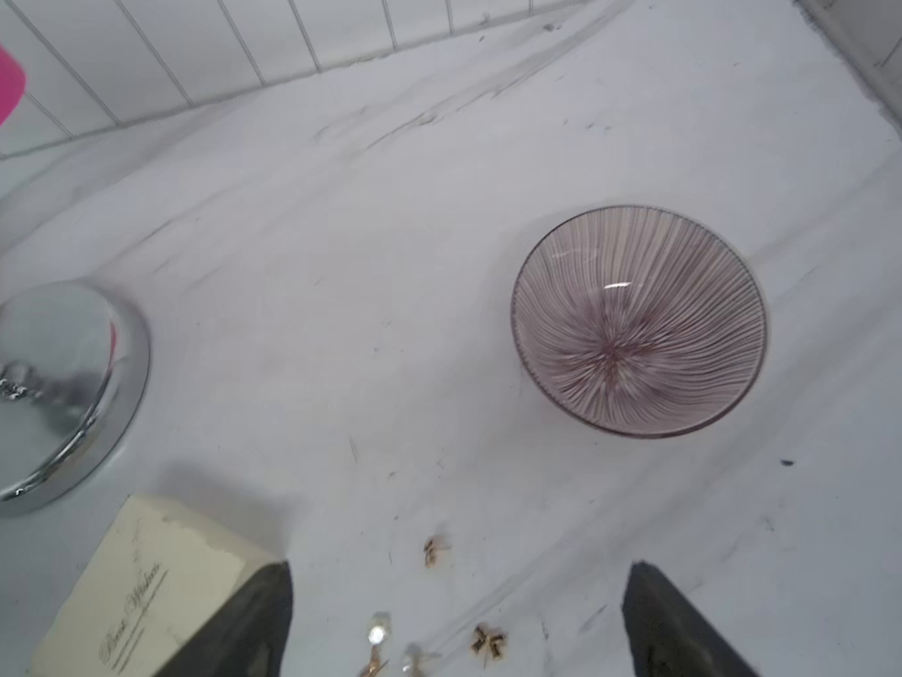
Relative to the end effector, the tiny earring located at <377, 632> falls on the left.
The forward distance from the fingertips along the gripper's pointing direction to the tiny earring located at <377, 632> is 7.4 cm.
For the jaws to point directly at the tiny earring located at <377, 632>, the camera frame direction is down.
